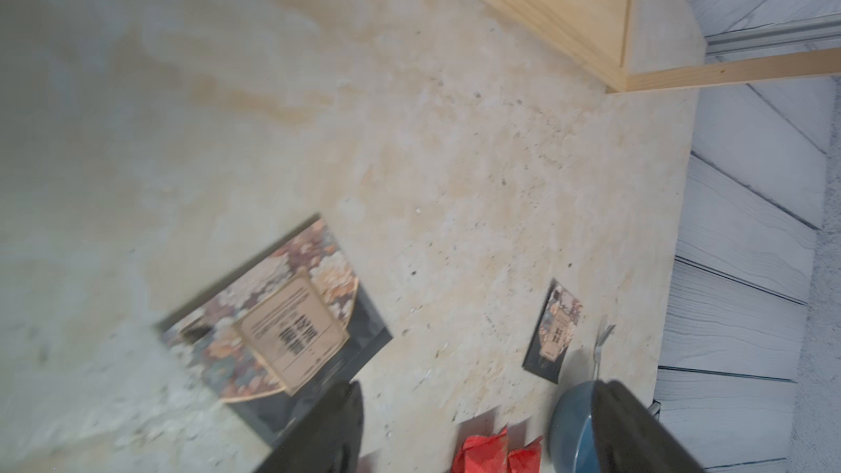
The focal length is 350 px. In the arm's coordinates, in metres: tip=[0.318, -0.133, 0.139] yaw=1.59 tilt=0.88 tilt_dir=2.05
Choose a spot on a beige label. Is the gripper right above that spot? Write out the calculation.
Beige label: pixel (291, 330)
Going straight down, the gripper lands at: (284, 274)
Gap right in the image ≈ 0.002 m
Gap up in the image ≈ -0.029 m
Image right, in the arm's axes = (cos(yaw), sin(yaw)) = (cos(1.59), sin(1.59)) = (-0.019, 1.000)
Image up, in the arm's axes = (-sin(yaw), cos(yaw)) = (-1.000, -0.019)
Move = gap right × image right + gap up × image up = 0.002 × (-0.019, 1.000) + (-0.029) × (-1.000, -0.019) = (0.029, 0.003) m
Target = tip + move = (0.318, -0.133) + (0.029, 0.003) = (0.347, -0.130) m
Length of the move = √(0.029² + 0.003²) = 0.029 m
Lined up (within 0.02 m)? 0.029 ≥ 0.02, so no
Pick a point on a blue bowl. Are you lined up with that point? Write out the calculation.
Blue bowl: pixel (569, 466)
Going straight down, the gripper lands at: (284, 274)
Gap right in the image ≈ 0.251 m
Gap up in the image ≈ -0.249 m
Image right, in the arm's axes = (cos(yaw), sin(yaw)) = (cos(1.59), sin(1.59)) = (-0.019, 1.000)
Image up, in the arm's axes = (-sin(yaw), cos(yaw)) = (-1.000, -0.019)
Move = gap right × image right + gap up × image up = 0.251 × (-0.019, 1.000) + (-0.249) × (-1.000, -0.019) = (0.244, 0.256) m
Target = tip + move = (0.318, -0.133) + (0.244, 0.256) = (0.562, 0.123) m
Length of the move = √(0.244² + 0.256²) = 0.354 m
Lined up (within 0.02 m)? 0.354 ≥ 0.02, so no
